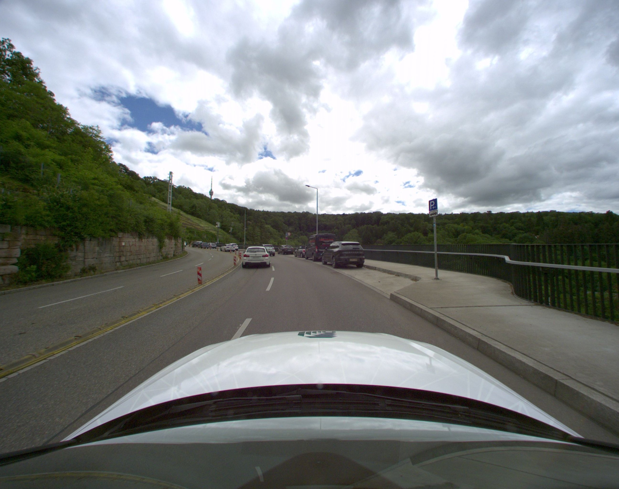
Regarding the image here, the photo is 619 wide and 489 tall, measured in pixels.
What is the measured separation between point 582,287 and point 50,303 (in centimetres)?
1267

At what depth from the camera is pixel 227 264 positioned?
60.9 feet

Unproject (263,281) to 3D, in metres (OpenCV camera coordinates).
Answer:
(-2.12, 1.60, 9.75)

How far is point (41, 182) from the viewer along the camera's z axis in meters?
12.1

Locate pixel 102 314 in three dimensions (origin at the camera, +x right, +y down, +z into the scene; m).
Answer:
(-4.99, 1.65, 5.47)

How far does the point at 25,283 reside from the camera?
879cm

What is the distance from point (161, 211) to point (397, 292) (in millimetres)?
23651

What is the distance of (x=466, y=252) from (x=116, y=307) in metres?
13.0

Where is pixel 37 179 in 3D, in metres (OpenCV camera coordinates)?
(-14.29, -3.25, 11.99)

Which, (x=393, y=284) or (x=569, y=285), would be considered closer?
(x=569, y=285)

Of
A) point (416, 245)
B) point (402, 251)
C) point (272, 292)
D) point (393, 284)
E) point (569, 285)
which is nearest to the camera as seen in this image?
point (569, 285)

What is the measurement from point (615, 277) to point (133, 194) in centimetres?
3093

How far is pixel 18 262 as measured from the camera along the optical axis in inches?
342

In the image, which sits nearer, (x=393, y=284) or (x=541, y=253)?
(x=541, y=253)

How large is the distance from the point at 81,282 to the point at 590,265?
1641cm

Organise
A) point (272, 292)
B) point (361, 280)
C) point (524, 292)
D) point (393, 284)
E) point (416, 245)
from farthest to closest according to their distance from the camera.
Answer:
point (416, 245) → point (361, 280) → point (393, 284) → point (272, 292) → point (524, 292)

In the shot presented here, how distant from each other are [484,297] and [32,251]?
16.0 m

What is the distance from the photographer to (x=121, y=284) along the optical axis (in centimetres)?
964

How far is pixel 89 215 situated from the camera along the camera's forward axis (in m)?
11.8

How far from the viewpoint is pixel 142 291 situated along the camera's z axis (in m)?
7.92

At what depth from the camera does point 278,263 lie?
18.7 meters

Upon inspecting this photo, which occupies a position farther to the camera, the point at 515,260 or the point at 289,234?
the point at 289,234

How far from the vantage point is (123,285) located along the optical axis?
9.38 meters
